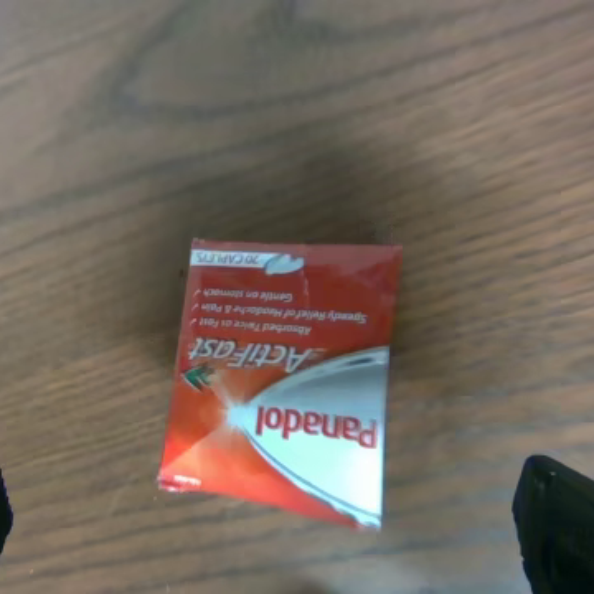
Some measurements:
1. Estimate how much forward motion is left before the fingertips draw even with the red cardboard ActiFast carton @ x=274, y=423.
6.2 cm
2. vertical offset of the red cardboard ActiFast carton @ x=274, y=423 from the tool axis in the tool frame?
down: 3.6 cm
